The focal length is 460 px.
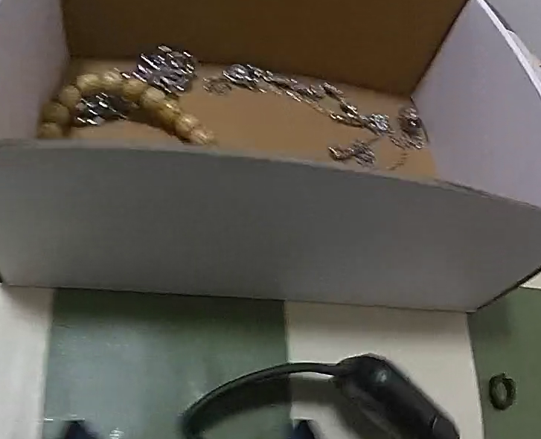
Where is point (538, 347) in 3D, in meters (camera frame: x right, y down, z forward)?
(0.118, 0.047, 0.167)

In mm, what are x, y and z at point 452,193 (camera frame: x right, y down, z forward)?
(41, -7, 97)

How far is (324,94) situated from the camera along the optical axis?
7.97 inches

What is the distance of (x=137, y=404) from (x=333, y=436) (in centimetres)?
6.1

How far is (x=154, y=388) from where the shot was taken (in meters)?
0.12

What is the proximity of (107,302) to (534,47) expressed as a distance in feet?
3.81

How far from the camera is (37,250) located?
11.0 centimetres

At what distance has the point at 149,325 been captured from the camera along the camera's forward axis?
13.1cm

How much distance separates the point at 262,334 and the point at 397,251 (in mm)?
50

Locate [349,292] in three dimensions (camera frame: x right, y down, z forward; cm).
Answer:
(2.5, 2.3, 14.4)

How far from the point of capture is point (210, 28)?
18.3 centimetres

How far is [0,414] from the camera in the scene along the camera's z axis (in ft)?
0.34

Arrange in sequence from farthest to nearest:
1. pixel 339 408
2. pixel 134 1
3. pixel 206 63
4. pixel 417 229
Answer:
pixel 206 63 > pixel 134 1 > pixel 339 408 > pixel 417 229

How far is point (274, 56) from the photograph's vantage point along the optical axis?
199 millimetres

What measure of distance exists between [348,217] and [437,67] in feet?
0.44

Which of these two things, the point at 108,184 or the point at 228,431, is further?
the point at 228,431

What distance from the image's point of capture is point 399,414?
108 millimetres

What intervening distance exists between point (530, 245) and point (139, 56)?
6.53 inches

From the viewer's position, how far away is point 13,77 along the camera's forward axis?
0.12 meters

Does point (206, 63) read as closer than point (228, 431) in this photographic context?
No

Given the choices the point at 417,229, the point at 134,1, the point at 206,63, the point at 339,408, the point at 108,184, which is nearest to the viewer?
the point at 108,184

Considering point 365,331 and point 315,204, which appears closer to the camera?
point 315,204
